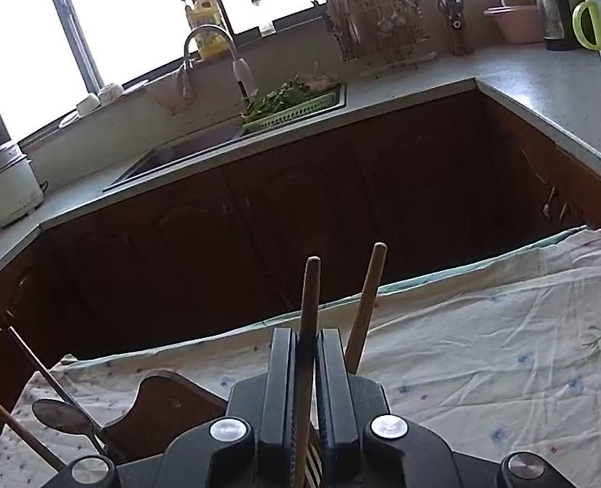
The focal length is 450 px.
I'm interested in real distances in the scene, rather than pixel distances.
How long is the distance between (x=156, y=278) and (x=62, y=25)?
1336mm

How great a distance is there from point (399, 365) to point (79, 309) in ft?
4.59

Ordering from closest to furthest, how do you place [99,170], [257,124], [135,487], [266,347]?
1. [135,487]
2. [266,347]
3. [257,124]
4. [99,170]

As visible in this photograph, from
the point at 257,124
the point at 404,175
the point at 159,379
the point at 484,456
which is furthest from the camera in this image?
the point at 257,124

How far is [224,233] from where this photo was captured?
130.8 centimetres

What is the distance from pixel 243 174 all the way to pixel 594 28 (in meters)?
0.95

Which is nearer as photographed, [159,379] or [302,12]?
[159,379]

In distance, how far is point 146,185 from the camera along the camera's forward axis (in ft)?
4.11

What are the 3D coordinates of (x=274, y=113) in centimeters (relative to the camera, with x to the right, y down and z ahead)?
(-7.6, -37.8, 127.0)

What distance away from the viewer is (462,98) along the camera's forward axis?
1043mm

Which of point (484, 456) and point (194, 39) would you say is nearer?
point (484, 456)

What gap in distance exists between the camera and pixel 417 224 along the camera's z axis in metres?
1.23

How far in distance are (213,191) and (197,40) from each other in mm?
690

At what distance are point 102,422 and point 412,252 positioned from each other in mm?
1014

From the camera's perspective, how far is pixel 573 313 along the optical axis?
13.84 inches

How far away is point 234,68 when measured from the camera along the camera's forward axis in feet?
4.84

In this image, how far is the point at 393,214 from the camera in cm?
122.9

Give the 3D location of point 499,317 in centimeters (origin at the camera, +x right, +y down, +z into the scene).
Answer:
(18.8, 7.1, 39.2)

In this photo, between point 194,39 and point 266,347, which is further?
point 194,39

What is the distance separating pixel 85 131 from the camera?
1790mm

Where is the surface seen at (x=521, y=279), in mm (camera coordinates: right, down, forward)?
(224, 38, 418)

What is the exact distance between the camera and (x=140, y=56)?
5.911 feet

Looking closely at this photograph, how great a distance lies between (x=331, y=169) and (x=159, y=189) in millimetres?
497
